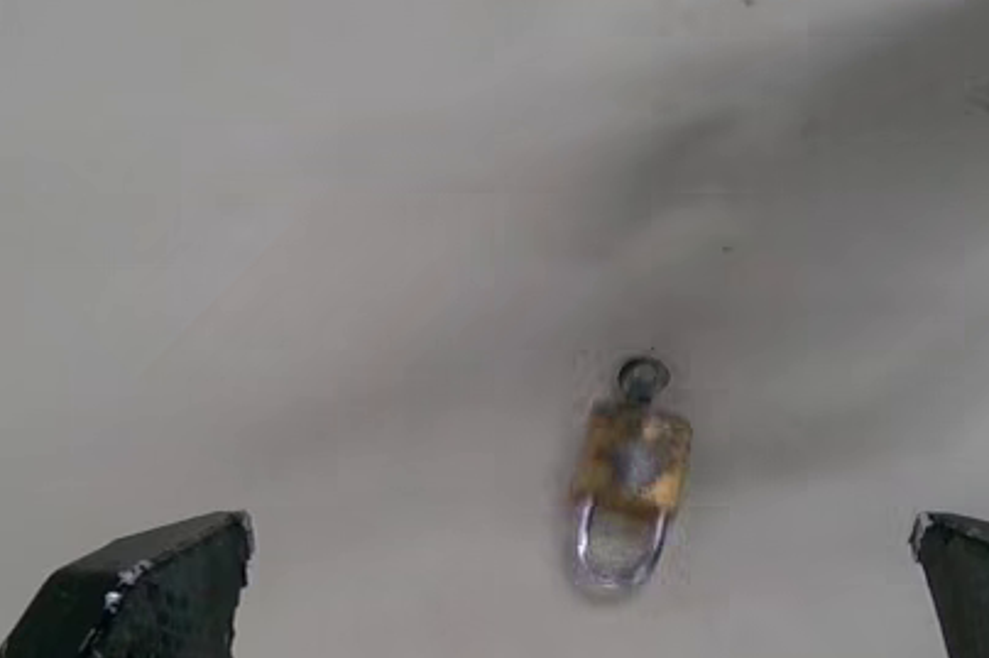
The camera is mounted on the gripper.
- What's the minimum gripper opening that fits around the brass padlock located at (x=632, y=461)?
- Approx. 0.9 inches
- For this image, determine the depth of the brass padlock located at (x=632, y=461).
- Approx. 8.2 inches
